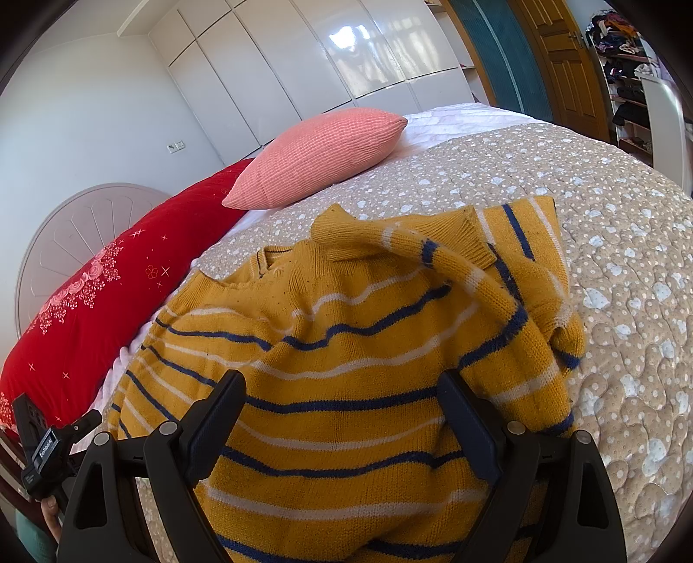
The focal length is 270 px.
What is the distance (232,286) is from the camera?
0.904 ft

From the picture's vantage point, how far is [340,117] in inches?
16.83

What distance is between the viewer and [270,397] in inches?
5.38

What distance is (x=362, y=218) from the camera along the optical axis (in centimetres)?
31.6

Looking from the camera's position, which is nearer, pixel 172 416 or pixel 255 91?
pixel 172 416

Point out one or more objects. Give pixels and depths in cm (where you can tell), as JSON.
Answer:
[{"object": "sweater", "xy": [347, 368], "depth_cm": 13.3}, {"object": "small white label", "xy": [44, 447]}]

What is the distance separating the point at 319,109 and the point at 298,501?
201.9cm

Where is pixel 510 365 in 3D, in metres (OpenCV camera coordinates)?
(0.066, 0.028, 0.088)

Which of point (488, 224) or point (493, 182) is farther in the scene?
point (493, 182)

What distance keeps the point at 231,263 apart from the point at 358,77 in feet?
5.650

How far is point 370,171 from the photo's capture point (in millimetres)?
448

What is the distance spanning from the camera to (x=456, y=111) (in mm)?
664

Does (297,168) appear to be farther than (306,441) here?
Yes

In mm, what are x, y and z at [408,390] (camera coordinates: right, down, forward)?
(28, 42, 110)

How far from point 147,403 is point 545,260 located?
320mm

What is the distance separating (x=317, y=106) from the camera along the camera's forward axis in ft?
4.994

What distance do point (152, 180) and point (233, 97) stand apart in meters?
0.874

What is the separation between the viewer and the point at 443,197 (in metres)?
0.265
